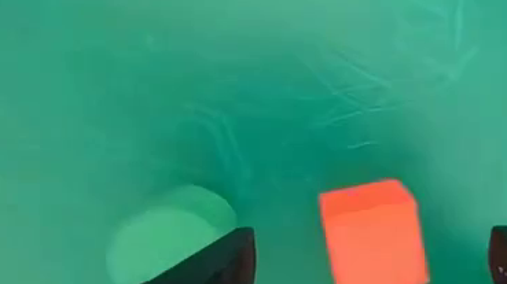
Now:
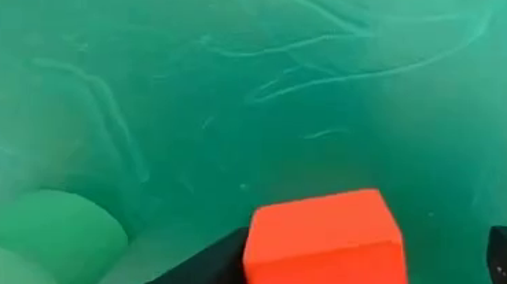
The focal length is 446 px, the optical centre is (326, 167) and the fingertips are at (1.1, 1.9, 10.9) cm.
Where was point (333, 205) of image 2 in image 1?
[369, 187]
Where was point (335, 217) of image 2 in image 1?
[372, 193]
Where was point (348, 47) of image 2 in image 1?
[374, 91]
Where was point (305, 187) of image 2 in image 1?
[349, 178]
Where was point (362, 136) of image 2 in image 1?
[384, 145]
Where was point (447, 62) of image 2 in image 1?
[435, 97]
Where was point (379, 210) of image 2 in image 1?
[400, 192]
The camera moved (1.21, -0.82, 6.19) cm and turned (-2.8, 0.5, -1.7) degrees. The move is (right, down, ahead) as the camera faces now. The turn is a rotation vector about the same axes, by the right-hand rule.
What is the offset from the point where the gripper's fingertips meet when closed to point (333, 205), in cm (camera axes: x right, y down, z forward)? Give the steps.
Same point in image 1: (369, 187)
Lens distortion: small
Without the rotation = (369, 187) rotated by (2.8, -0.5, 1.7) degrees = (365, 166)
Shift in y = 166 - 205 = -39 px
Pixels from centre = 166 - 167 = -1 px
Depth = (focal length * move down - pixels from centre * move ahead) / shift = (446 * (-0.82) - (-1) * 6.19) / (-39) = (-365.72 - (-6.19)) / (-39) = -359.53 / (-39) = 9.2 cm
Right of the camera = (x - centre x) * depth / focal length = (333 - 326) * 9.2 / 446 = 0.1 cm
Down from the camera = (y - centre y) * depth / focal length = (205 - 167) * 9.2 / 446 = 0.8 cm
Offset = (right, down, depth) - fingertips = (0.1, 0.8, 9.2) - (1.1, 1.9, 10.9) = (-1.0, -1.1, -1.7) cm
Between the fingers? maybe
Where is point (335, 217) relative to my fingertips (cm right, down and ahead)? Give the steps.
Same point in image 1: (372, 193)
Lens distortion: small
Without the rotation = (372, 193) rotated by (2.8, -0.5, 1.7) degrees = (368, 172)
Shift in y = 172 - 217 = -45 px
Pixels from centre = 172 - 167 = 5 px
Depth = (focal length * move down - pixels from centre * move ahead) / shift = (446 * (-0.82) - 5 * 6.19) / (-45) = (-365.72 - 30.95) / (-45) = -396.67 / (-45) = 8.8 cm
Right of the camera = (x - centre x) * depth / focal length = (335 - 326) * 8.8 / 446 = 0.2 cm
Down from the camera = (y - centre y) * depth / focal length = (217 - 167) * 8.8 / 446 = 1.0 cm
Offset = (right, down, depth) - fingertips = (0.2, 1.0, 8.8) - (1.1, 1.9, 10.9) = (-0.9, -0.9, -2.1) cm
Between the fingers? maybe
